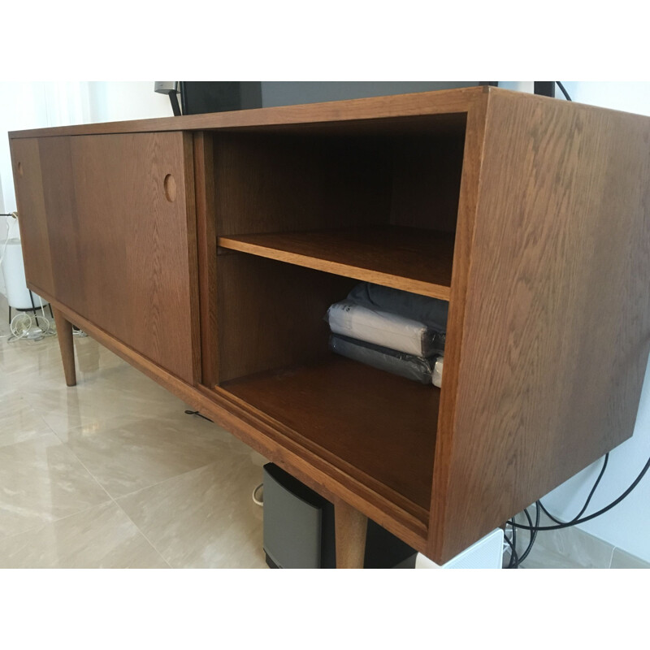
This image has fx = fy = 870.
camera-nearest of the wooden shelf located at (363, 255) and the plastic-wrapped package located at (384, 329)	The wooden shelf
